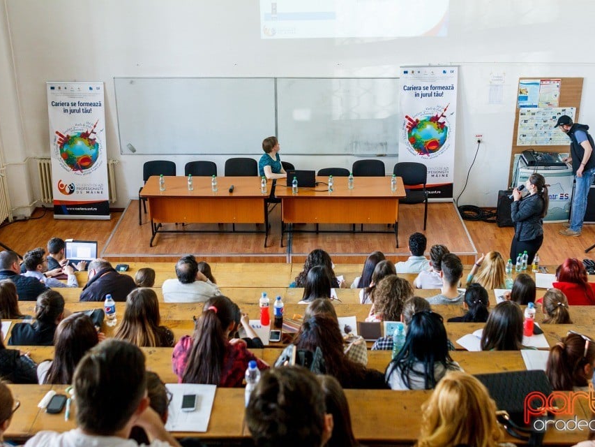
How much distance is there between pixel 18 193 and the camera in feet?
29.8

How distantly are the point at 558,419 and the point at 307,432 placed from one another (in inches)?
59.7

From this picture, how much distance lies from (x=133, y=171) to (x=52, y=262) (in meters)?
3.40

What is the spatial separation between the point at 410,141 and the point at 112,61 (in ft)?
14.7

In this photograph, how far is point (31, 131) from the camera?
9.13 m

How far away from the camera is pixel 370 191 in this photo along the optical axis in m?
7.98

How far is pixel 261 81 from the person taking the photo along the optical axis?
8890 mm

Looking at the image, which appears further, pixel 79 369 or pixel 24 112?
pixel 24 112

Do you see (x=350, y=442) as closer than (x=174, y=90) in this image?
Yes

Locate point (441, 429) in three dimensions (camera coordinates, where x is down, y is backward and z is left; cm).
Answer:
(79, -235, -55)

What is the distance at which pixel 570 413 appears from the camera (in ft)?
9.66

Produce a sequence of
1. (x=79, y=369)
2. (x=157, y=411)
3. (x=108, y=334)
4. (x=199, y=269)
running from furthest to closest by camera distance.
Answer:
(x=199, y=269)
(x=108, y=334)
(x=157, y=411)
(x=79, y=369)

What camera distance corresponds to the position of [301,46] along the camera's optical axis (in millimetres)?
8726

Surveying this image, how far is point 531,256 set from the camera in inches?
269

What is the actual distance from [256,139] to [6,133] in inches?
140

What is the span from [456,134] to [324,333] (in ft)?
21.5

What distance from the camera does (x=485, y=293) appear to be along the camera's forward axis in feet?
14.8

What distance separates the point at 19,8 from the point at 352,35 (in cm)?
465

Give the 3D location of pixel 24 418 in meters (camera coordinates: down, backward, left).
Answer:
(0.95, -3.00, 1.33)

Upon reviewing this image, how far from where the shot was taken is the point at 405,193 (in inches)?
321

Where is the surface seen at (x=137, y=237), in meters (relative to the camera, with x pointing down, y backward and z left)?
(0.18, -8.32, 2.16)

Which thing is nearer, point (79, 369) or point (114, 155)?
point (79, 369)

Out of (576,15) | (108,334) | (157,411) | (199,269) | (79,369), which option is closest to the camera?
(79,369)
